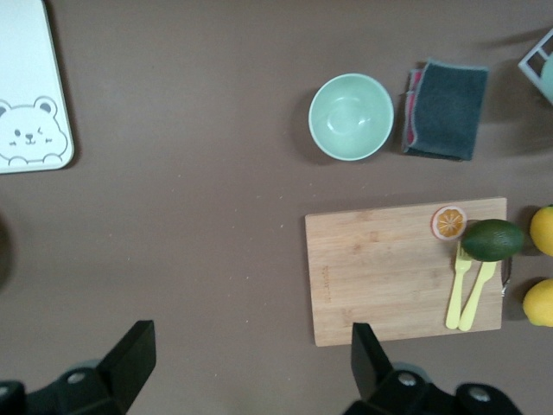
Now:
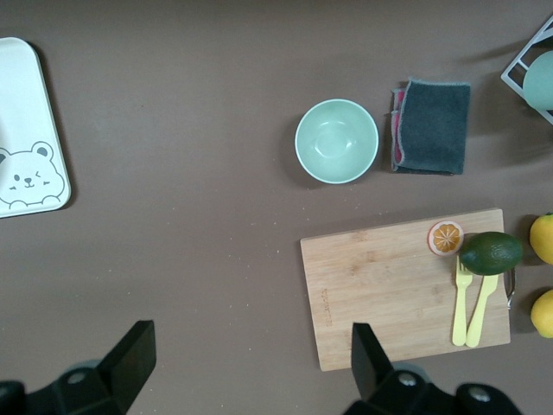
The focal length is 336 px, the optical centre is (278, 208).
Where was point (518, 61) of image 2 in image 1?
[537, 50]
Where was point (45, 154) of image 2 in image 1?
[48, 110]
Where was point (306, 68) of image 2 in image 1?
[324, 41]
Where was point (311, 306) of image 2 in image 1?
[311, 282]
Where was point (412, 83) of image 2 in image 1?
[430, 64]
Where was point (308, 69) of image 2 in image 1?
[327, 42]
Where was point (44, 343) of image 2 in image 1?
[39, 304]
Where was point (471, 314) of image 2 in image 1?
[466, 299]
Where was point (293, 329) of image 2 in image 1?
[291, 304]
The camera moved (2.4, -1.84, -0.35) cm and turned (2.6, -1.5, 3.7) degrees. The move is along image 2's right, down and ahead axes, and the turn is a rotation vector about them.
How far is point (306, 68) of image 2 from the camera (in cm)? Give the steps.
In image 1: (324, 41)
Lens distortion: small
With the camera's turn undone = (324, 41) rotated by (-2.6, 1.5, -3.7) degrees = (322, 56)
Shift in x = 322 − 306 = 16 px
Pixels from centre = 322 − 278 = 44 px
Depth = (focal length × move right − pixels from centre × move ahead) / shift = (336 × 2.4 − 44 × (-0.35)) / 16 = (806.4 − (-15.4)) / 16 = 821.8 / 16 = 51.4 cm
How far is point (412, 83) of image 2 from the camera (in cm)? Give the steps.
In image 1: (430, 64)
Lens distortion: small
With the camera's turn undone = (430, 64) rotated by (-2.6, 1.5, -3.7) degrees = (429, 70)
Shift in x = 429 − 412 = 17 px
Pixels from centre = 429 − 278 = 151 px
Depth = (focal length × move right − pixels from centre × move ahead) / shift = (336 × 2.4 − 151 × (-0.35)) / 17 = (806.4 − (-52.85)) / 17 = 859.25 / 17 = 50.5 cm
